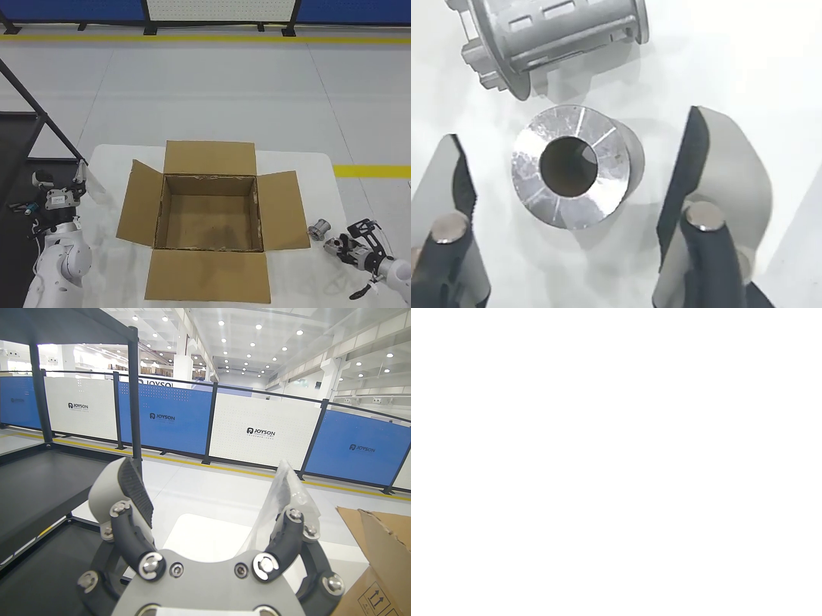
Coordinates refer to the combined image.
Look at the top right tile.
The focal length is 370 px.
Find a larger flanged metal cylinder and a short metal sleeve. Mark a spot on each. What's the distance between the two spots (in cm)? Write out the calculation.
Larger flanged metal cylinder: pixel (549, 12), depth ~ 12.6 cm
Short metal sleeve: pixel (532, 191), depth ~ 12.1 cm
Gap in the image plane ~ 6.1 cm
Depth gap = 12.6 - 12.1 = 0.5 cm
Straight-line distance = sqrt(gap in the image plane**2 + depth gap**2) = sqrt(6.1**2 + 0.5**2) = 6.1 cm
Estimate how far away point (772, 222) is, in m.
0.153
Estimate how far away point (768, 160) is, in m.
0.153
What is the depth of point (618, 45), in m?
0.169
